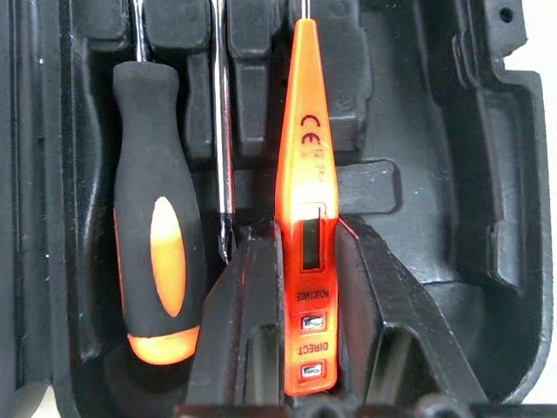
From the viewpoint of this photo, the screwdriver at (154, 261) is 0.09 metres away.
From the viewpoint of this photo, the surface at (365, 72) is 0.11 metres away.
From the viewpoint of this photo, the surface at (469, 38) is 0.11 metres away.
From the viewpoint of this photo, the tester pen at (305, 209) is 0.09 metres away.
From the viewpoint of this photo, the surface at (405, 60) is 0.13 metres away.
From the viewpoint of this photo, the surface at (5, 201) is 0.08 metres away.
